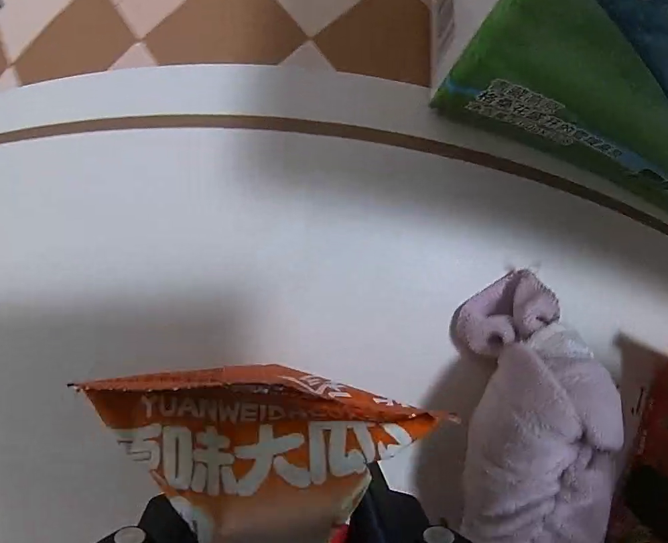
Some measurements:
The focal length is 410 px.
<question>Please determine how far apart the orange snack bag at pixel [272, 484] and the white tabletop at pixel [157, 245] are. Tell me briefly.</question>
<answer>Roughly 6.5 centimetres.</answer>
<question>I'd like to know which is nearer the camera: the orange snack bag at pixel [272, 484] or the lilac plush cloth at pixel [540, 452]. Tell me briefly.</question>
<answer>It's the orange snack bag.</answer>
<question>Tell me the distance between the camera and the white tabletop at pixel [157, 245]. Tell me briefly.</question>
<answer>Roughly 9.9 centimetres.</answer>
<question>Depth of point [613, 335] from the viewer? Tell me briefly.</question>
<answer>Depth: 11.1 centimetres.</answer>
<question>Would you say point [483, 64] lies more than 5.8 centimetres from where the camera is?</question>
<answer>Yes.</answer>
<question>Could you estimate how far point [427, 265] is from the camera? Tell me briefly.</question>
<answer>Around 10.3 centimetres.</answer>
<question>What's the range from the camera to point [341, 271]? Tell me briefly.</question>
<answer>I'd say 10.1 centimetres.</answer>
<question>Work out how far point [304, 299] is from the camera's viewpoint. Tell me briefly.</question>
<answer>I'd estimate 10.0 centimetres.</answer>
